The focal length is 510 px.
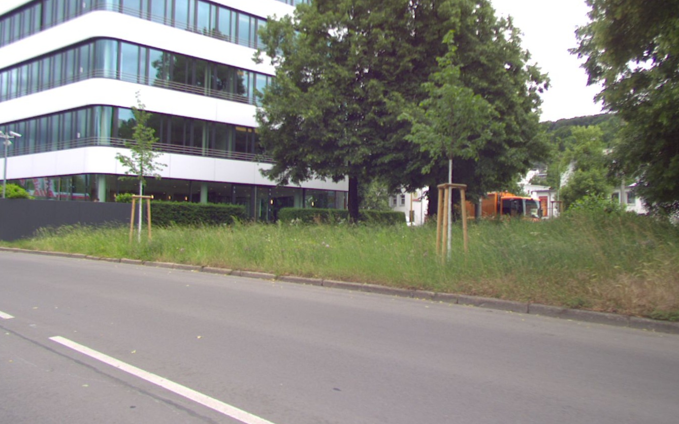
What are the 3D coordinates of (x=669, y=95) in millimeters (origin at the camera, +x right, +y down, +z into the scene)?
(8541, -2943, 12880)

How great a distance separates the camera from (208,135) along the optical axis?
120 ft

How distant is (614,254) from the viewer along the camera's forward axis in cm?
897

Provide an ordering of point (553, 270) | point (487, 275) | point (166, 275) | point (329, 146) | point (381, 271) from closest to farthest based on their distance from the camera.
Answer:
point (553, 270) → point (487, 275) → point (381, 271) → point (166, 275) → point (329, 146)

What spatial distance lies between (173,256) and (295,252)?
4091 millimetres

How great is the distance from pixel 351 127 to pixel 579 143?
4435 cm

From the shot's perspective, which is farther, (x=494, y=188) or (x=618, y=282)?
(x=494, y=188)

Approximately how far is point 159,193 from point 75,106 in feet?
36.0

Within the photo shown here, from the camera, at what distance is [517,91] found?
68.4 ft

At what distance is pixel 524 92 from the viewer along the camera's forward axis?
22612 mm

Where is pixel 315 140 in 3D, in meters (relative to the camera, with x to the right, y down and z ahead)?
(-0.99, -2.86, 20.66)

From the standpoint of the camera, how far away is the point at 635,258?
779cm

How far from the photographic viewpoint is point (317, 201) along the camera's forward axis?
4461 cm

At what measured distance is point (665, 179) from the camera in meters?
14.9

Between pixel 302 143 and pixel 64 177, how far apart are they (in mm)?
14906

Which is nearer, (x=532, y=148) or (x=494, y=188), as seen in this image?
(x=532, y=148)

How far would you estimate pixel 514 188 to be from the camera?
94.3 feet

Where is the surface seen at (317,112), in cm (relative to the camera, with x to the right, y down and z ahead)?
(-87, -384, 2011)

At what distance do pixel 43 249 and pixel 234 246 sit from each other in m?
9.70

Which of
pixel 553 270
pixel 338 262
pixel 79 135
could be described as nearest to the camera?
pixel 553 270

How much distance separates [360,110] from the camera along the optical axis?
20677mm

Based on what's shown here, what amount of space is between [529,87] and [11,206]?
23499mm
